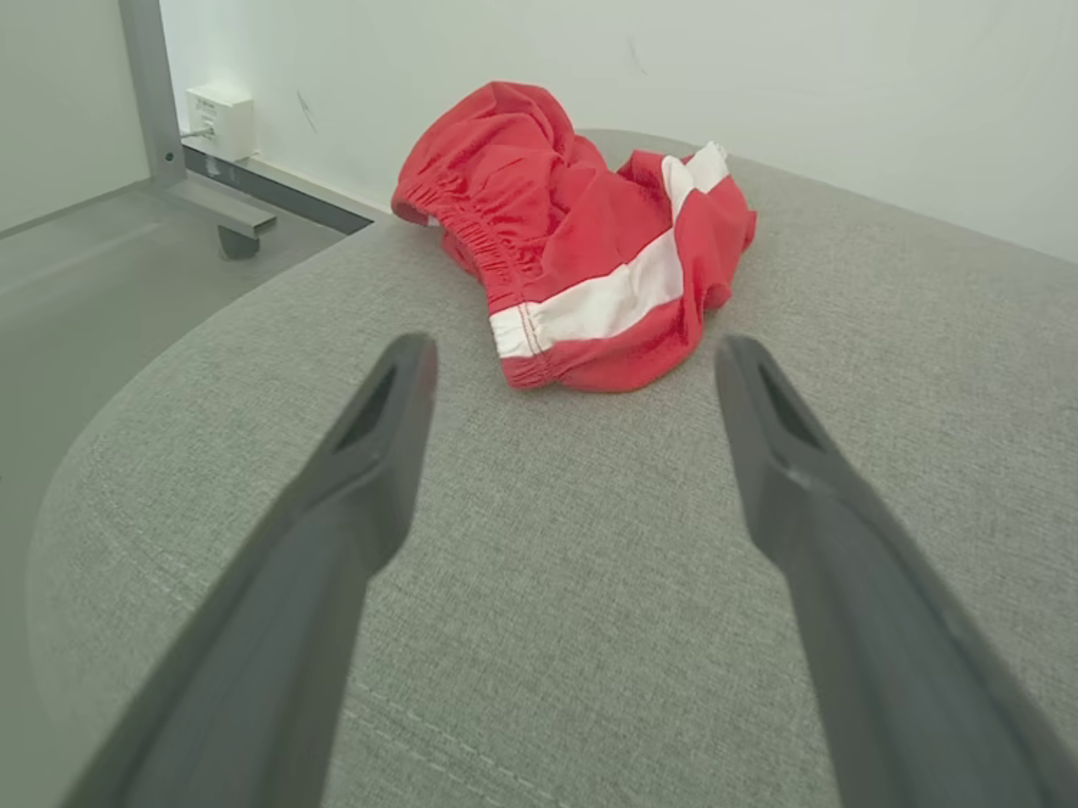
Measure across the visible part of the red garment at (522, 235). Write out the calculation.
Actual span ≈ 17.5 cm
Opposite edges: (395, 194), (726, 301)
Apparent span = sqrt((726 - 395)^2 + (301 - 194)^2) = 348 px
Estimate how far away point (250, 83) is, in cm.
98.7
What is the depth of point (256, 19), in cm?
92.9
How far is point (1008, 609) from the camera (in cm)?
22.8
